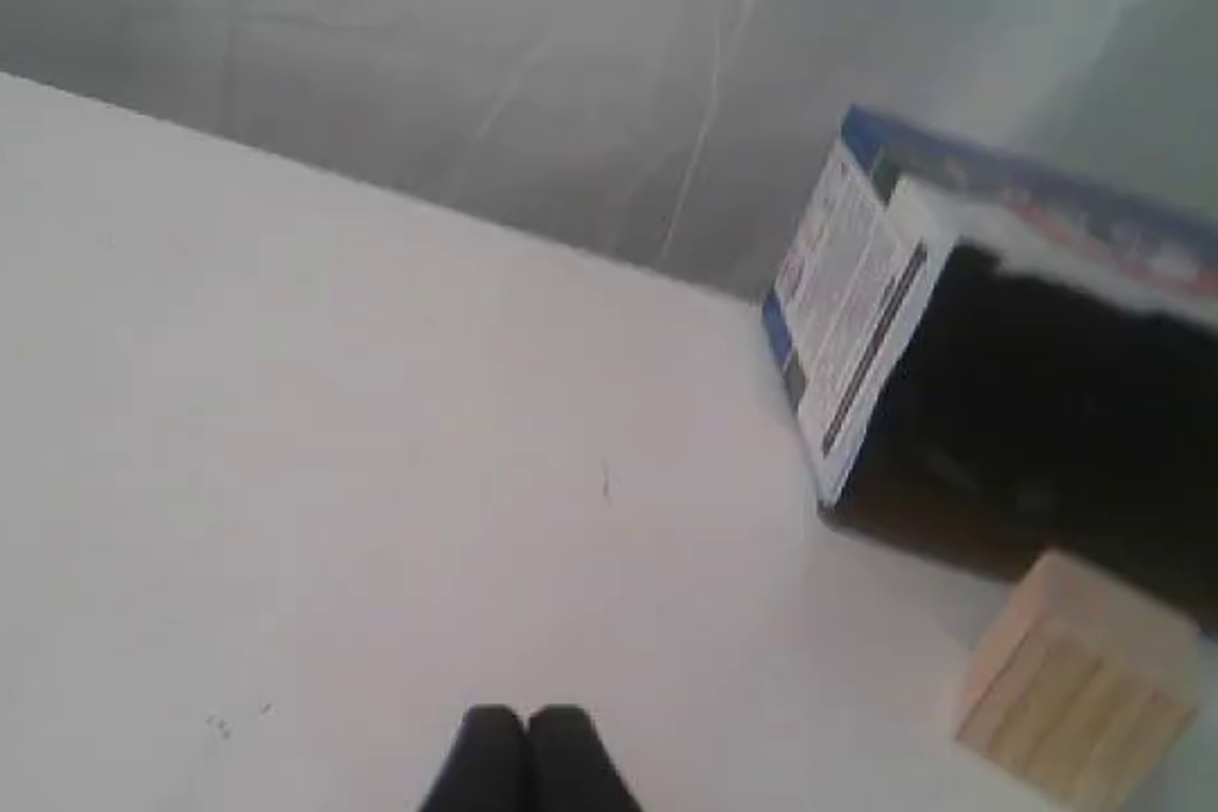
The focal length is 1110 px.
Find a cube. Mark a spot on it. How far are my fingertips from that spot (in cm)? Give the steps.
Where the fingertips would meet: pixel (523, 787), depth ≈ 12.0 cm
Cube: pixel (1077, 684), depth ≈ 40.7 cm
Ahead = object depth − fingertip depth = 40.7 − 12.0 = 28.7 cm
Right of the fingertips ≈ 20.5 cm
Down from the fingertips ≈ 3.8 cm
Distance = √(ahead² + right² + down²) = √(28.7² + 20.5² + 3.8²) = 35.5 cm
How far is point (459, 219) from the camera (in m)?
0.762
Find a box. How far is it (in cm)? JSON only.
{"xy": [1020, 364], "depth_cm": 50.0}
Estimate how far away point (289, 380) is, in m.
0.502
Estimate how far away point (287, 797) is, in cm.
31.1
